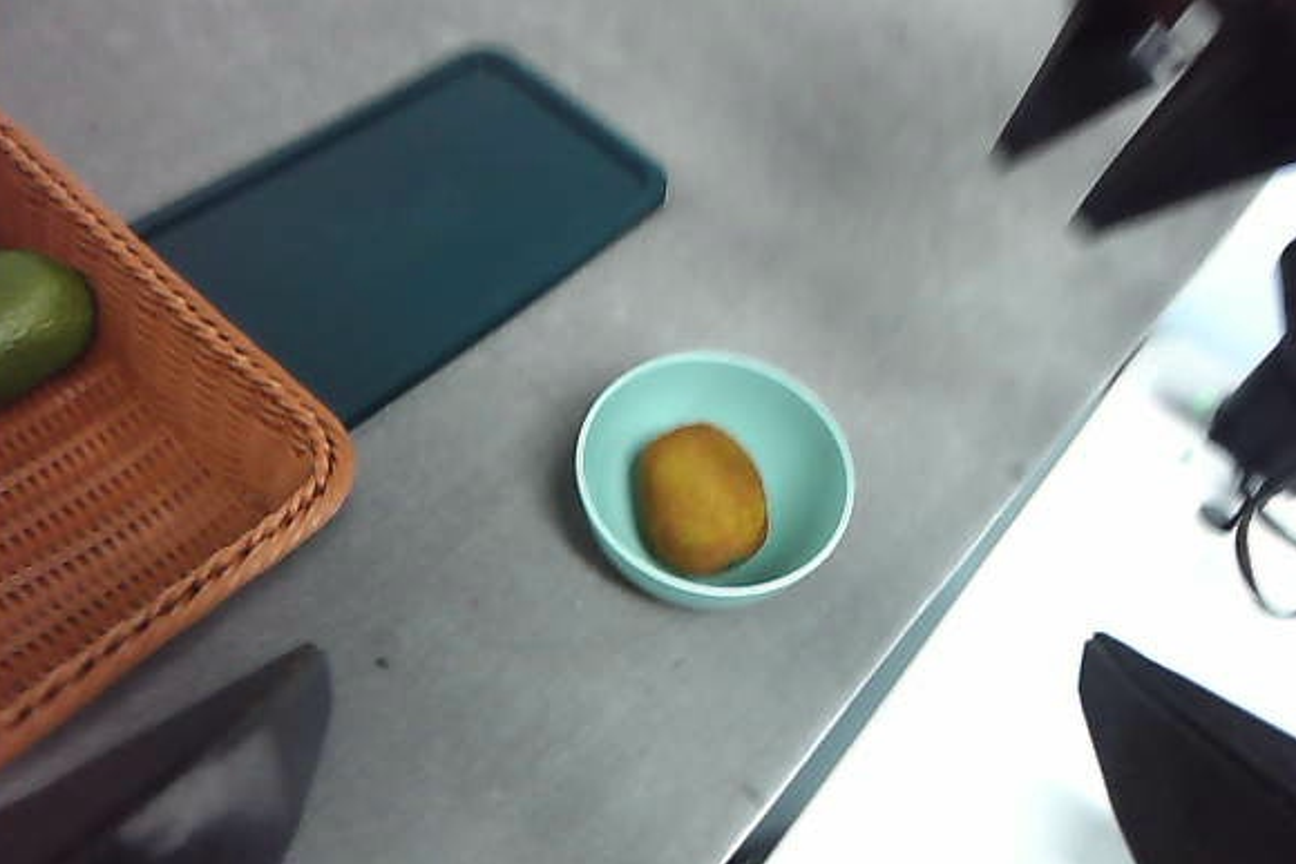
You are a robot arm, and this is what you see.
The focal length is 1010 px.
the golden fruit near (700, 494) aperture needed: 58 millimetres
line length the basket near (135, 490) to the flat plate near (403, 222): 197 millimetres
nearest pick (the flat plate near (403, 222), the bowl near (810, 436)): the bowl
